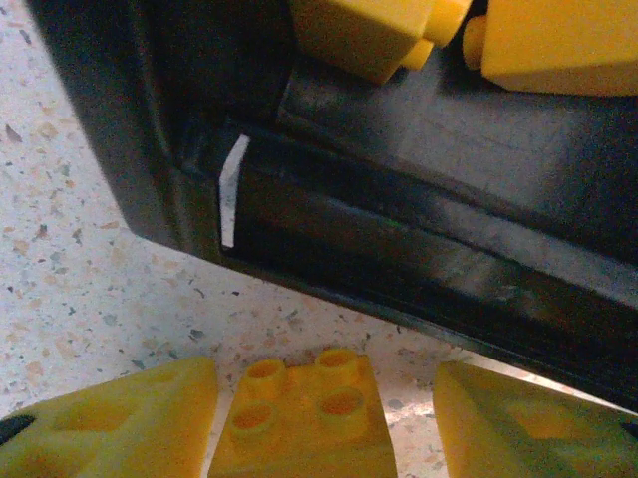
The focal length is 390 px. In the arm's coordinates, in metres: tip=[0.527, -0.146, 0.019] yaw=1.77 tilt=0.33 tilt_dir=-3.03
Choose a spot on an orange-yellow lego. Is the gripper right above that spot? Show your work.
Orange-yellow lego: at (304, 418)
Spot straight below the gripper: (324, 380)
Offset right in the image ≈ -0.004 m
Offset up in the image ≈ 0.004 m
Image right, in the arm's axes = (cos(yaw), sin(yaw)) = (cos(1.77), sin(1.77)) = (-0.198, 0.980)
Image up, in the arm's axes = (-sin(yaw), cos(yaw)) = (-0.980, -0.198)
Move = offset right × image right + offset up × image up = -0.004 × (-0.198, 0.980) + 0.004 × (-0.980, -0.198) = (-0.003, -0.005) m
Target = tip + move = (0.527, -0.146) + (-0.003, -0.005) = (0.524, -0.151) m
Length of the move = √((-0.003)² + (-0.005)²) = 0.006 m
Lined up (within 0.02 m)? 0.006 < 0.02, so yes
